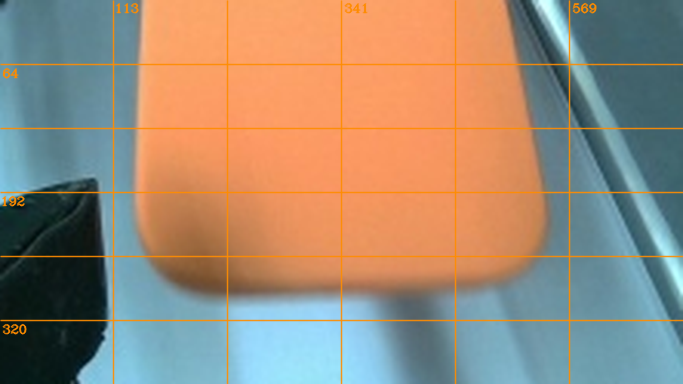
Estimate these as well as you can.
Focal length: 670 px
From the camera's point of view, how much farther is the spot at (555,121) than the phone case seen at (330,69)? 7.8 cm.
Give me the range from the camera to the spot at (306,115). 11.7 cm.
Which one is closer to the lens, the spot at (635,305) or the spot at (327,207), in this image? The spot at (327,207).
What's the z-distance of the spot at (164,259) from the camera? 9.8 cm.
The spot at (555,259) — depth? 18.6 cm.
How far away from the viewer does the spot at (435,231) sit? 11.4 cm.
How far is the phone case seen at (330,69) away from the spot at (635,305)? 11.3 cm.
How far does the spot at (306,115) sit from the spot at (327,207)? 1.7 cm.
